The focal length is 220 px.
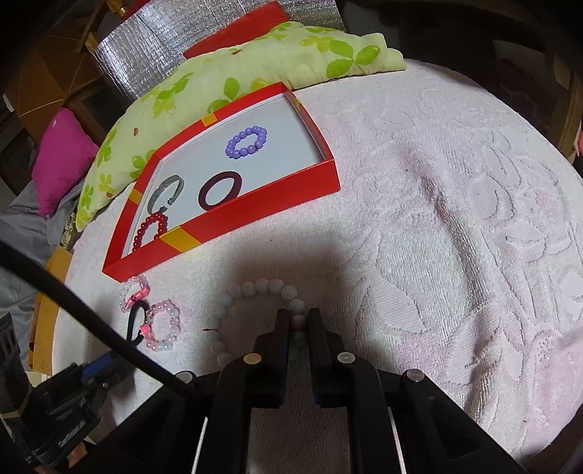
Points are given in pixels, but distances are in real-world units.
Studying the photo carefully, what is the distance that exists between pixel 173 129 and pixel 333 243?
0.382 metres

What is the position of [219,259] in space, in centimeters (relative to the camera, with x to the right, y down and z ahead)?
(-5.9, 0.2, 16.8)

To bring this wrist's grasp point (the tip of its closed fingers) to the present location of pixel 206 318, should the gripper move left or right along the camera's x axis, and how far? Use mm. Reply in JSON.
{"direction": "left", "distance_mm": 64}

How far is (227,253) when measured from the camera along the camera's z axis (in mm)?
168

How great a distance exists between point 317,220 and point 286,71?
0.308 m

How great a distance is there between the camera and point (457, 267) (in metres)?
0.108

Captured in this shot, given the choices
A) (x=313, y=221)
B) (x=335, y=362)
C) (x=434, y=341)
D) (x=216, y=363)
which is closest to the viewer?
(x=335, y=362)

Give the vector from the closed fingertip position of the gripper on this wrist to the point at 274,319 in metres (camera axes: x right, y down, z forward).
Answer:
(-0.014, 0.002, 0.002)

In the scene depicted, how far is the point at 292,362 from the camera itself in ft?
0.378

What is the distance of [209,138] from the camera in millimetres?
293

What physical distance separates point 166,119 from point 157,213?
0.781ft

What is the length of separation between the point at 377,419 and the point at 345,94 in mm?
351

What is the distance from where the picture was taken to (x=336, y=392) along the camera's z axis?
0.064 metres

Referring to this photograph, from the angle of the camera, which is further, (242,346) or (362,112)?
(362,112)

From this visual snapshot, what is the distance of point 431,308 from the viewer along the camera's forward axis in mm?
104

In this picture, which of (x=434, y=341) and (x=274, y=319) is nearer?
(x=434, y=341)

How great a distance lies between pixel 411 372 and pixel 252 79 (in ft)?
1.376

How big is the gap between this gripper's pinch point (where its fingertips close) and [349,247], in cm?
5.5

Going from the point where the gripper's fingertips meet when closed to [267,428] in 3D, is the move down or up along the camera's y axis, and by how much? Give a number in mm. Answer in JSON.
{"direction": "down", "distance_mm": 61}

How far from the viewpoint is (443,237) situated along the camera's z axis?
0.394 feet

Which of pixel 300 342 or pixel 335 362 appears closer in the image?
pixel 335 362

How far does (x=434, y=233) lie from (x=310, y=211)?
0.292ft

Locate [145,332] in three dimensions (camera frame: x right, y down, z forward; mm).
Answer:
(-129, 65, 154)

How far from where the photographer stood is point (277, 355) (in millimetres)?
78

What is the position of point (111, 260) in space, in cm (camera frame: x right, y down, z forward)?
(-21.8, 0.4, 20.0)

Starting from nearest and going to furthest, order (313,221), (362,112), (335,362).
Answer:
(335,362)
(313,221)
(362,112)

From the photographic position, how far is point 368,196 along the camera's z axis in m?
0.156
